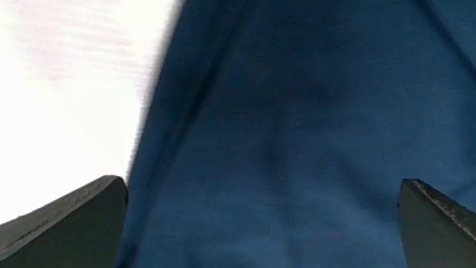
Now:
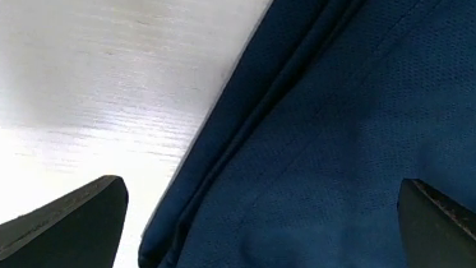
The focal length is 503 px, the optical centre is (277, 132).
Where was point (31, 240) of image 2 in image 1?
on the gripper
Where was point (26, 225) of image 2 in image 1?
on the gripper
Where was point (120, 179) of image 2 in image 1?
on the gripper
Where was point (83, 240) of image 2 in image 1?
on the gripper
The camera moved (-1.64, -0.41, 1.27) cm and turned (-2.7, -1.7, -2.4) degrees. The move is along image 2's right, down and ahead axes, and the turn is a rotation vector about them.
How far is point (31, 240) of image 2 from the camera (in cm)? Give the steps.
Match in image 1: it moves with the camera, so can't triangulate
Estimated depth ≈ 9.6 cm
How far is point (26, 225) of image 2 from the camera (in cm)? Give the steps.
Match in image 1: it moves with the camera, so can't triangulate
Estimated depth ≈ 10.3 cm
